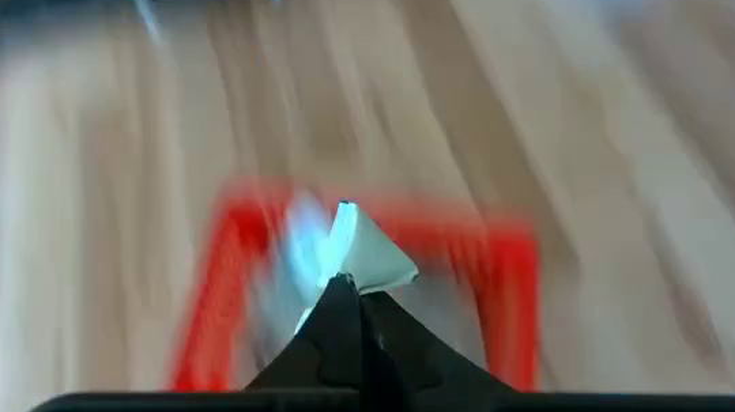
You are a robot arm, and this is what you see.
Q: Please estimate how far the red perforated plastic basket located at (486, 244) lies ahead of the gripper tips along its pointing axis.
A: 12.5 centimeters
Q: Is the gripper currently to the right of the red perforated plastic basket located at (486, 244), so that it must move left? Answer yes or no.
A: no
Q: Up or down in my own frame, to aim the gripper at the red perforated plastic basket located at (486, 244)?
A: down
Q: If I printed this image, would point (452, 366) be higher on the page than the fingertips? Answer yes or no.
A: no
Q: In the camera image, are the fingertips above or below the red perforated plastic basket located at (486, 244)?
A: below
